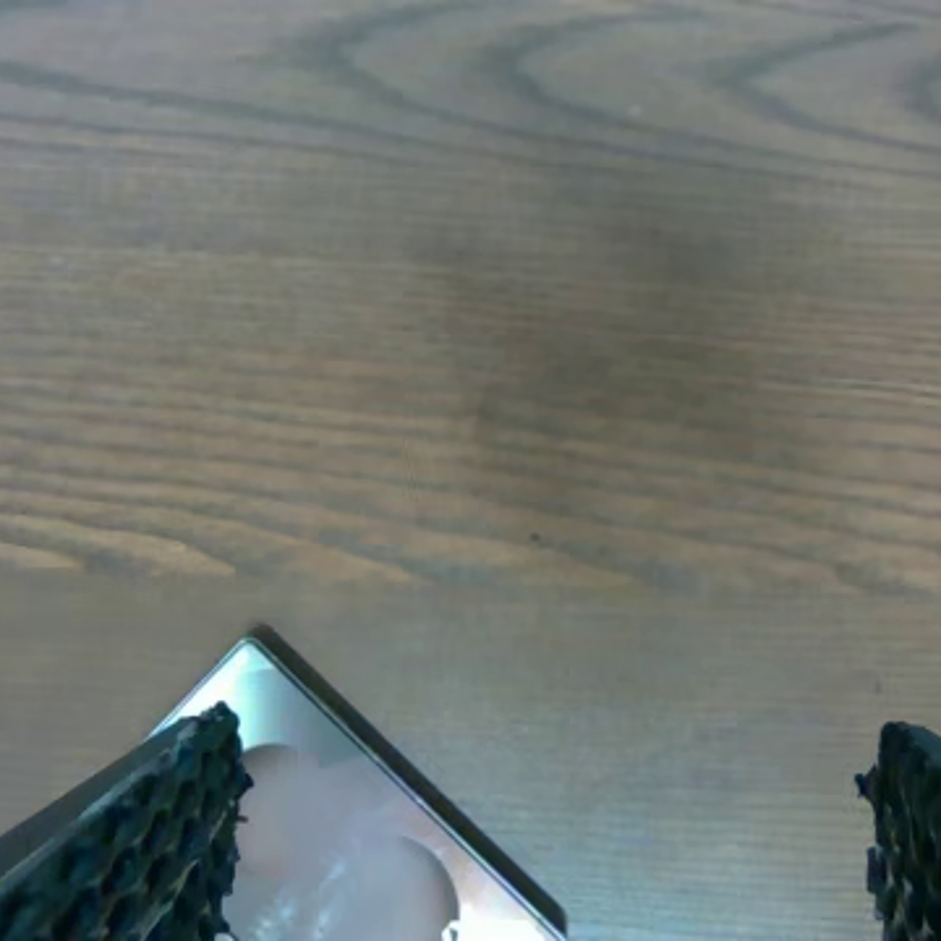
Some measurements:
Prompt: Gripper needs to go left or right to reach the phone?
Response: left

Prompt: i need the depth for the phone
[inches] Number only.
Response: 11.8

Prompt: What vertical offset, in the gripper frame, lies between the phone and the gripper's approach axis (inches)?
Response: down 7.3

